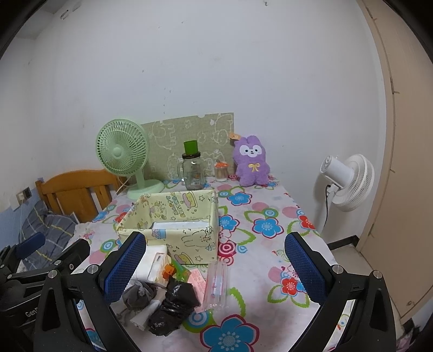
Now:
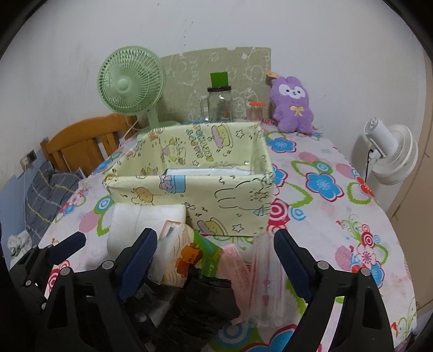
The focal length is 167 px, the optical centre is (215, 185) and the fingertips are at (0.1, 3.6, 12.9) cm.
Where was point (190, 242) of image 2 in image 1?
[169, 263]
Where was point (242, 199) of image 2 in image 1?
[197, 241]
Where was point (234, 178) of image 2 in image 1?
[190, 230]
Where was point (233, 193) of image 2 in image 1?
[191, 238]
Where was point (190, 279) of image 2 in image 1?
[170, 282]
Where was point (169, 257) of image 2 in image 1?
[158, 270]
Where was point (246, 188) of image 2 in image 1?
[198, 235]
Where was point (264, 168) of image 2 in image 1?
[210, 223]
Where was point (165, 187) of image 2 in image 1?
[154, 235]
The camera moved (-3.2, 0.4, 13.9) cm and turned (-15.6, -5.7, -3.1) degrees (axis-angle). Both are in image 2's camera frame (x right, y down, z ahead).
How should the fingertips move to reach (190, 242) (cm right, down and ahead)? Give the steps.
Match in image 1: (169, 263)
Lens distortion: too large to triangulate
Depth by eye ≈ 13.0 cm
Right of the camera ≈ -2.0 cm
Down from the camera ≈ 4.7 cm
From the fingertips = (right, down, depth) − fingertips = (-2.0, 4.7, 13.0) − (0.1, 3.6, 12.9) = (-2.1, 1.1, 0.1) cm
If I closed now, would that point be between the fingertips? maybe
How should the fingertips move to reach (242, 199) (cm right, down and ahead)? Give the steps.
Match in image 1: (197, 241)
Lens distortion: too large to triangulate
Depth by eye ≈ 15.9 cm
Right of the camera = (x − centre x) × depth / focal length = (242 − 215) × 15.9 / 167 = 2.6 cm
Down from the camera = (y − centre y) × depth / focal length = (199 − 185) × 15.9 / 167 = 1.3 cm
From the fingertips = (right, down, depth) − fingertips = (2.6, 1.3, 15.9) − (0.1, 3.6, 12.9) = (2.5, -2.3, 3.0) cm
If I closed now, would that point be between the fingertips? no
